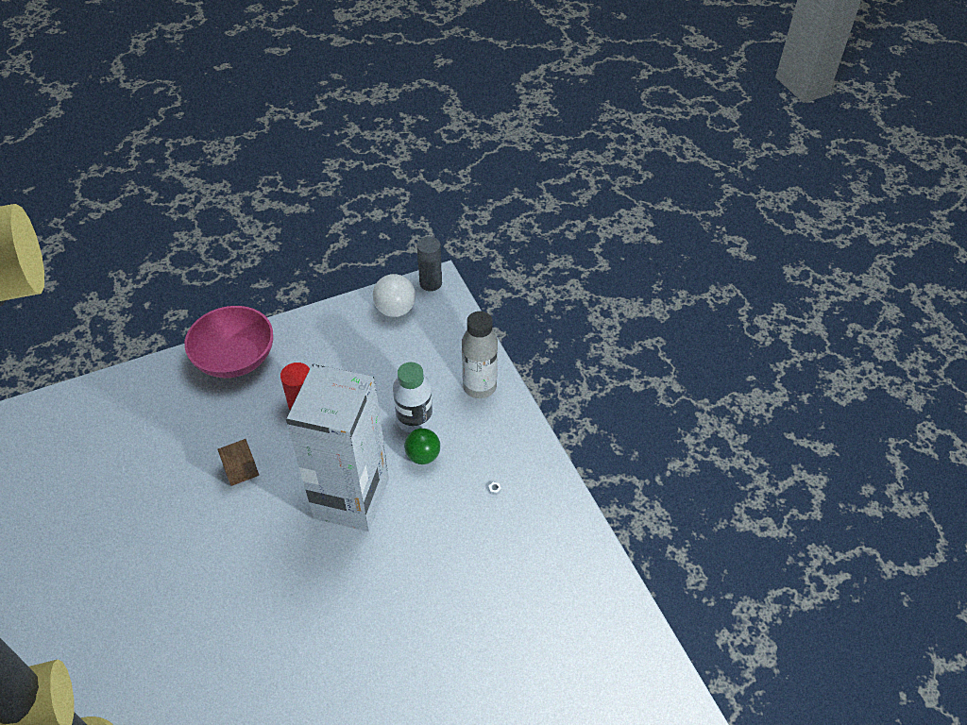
How far is the ball at <422, 446> from me, looking through this camera? Reply in plain English.
Answer: The range from the camera to the ball at <422, 446> is 1.08 meters.
How far is the point at <427, 485> from me, looking through this camera? Reply in plain English.
Answer: The range from the camera to the point at <427, 485> is 1.10 meters.
How far is the cube at <238, 462> from me, looking through this camera? Reply in plain English.
Answer: The range from the camera to the cube at <238, 462> is 1.08 meters.
How far is the cylinder at <430, 263> from me, looking through this camera? Reply in plain English.
Answer: The range from the camera to the cylinder at <430, 263> is 1.25 meters.
How far is the bottle at <413, 397> from me, looking through this camera? Reply in plain English.
Answer: The range from the camera to the bottle at <413, 397> is 1.09 meters.
How far is the point at <399, 417> from me, looking through this camera? Reply in plain English.
Answer: The range from the camera to the point at <399, 417> is 1.13 meters.
Can you tell me which is farther away, the point at <229, 319> or the point at <765, 289>? Reply in plain English.
Answer: Measured from the camera, the farther of the point at <229, 319> and the point at <765, 289> is the point at <765, 289>.
Depth order question: does the point at <274, 309> come after the point at <695, 528> going away from the camera?
Answer: Yes
